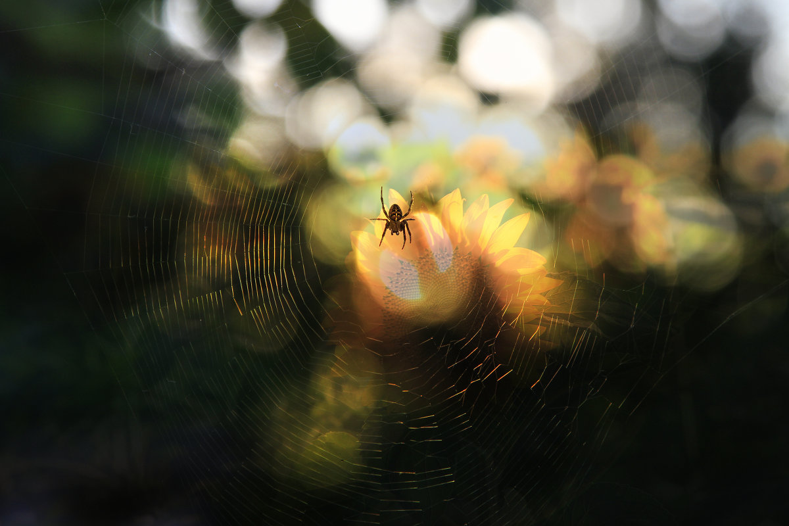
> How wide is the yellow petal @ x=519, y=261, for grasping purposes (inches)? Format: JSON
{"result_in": 0.8}
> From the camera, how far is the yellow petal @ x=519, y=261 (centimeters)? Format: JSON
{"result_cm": 35.1}
